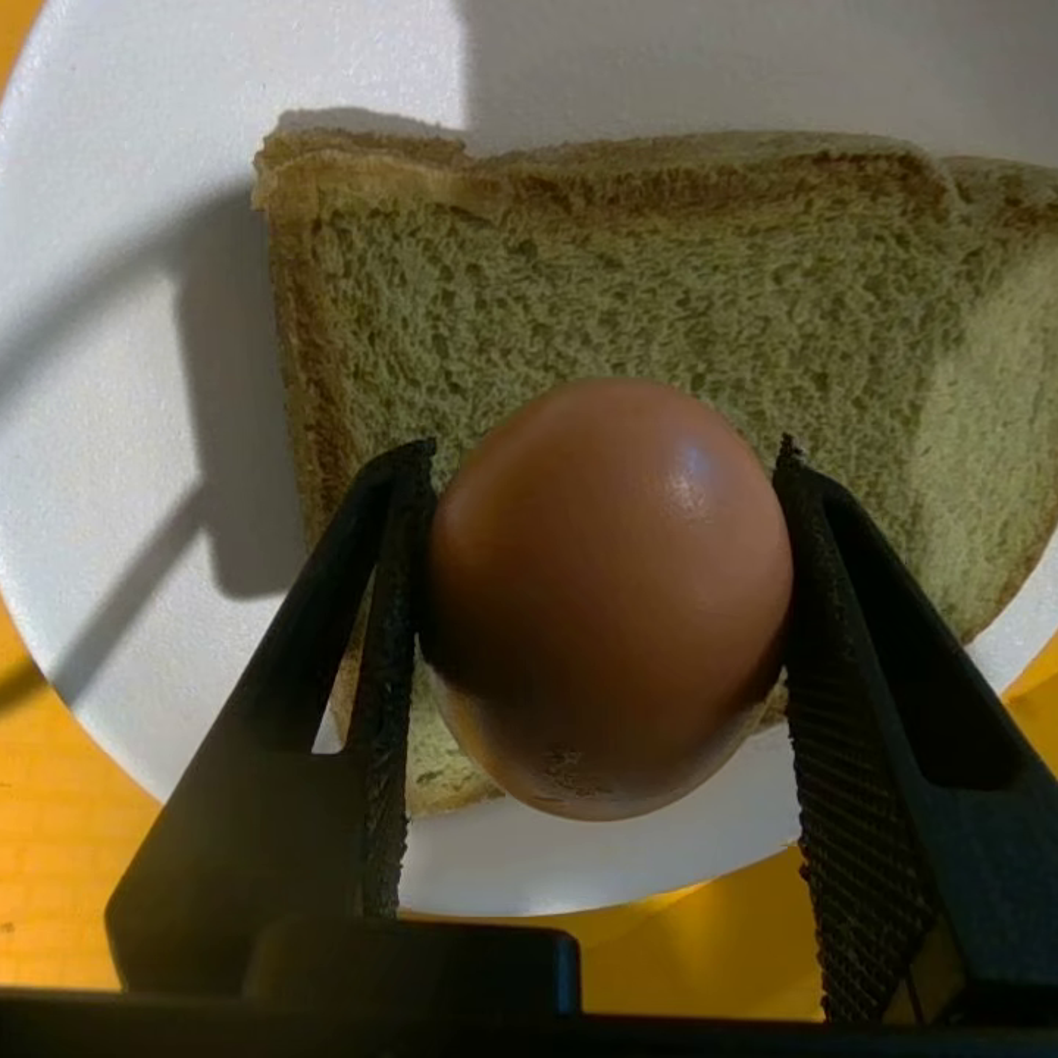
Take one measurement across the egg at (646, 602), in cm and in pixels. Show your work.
Real span ≈ 3.7 cm
Endpoints: (428, 588), (786, 611)
Apparent span = √((786 − 428)² + (611 − 588)²) = 359 px
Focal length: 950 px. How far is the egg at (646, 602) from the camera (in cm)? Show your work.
Distance = focal length × real span ÷ apparent span = 950 × 3.7 ÷ 359 = 9.8 cm
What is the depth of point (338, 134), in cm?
12.2
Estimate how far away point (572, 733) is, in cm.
9.5
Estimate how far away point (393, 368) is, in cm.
12.9
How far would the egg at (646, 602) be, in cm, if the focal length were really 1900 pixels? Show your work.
Distance = focal length × real span ÷ apparent span = 1900 × 3.7 ÷ 359 = 19.6 cm
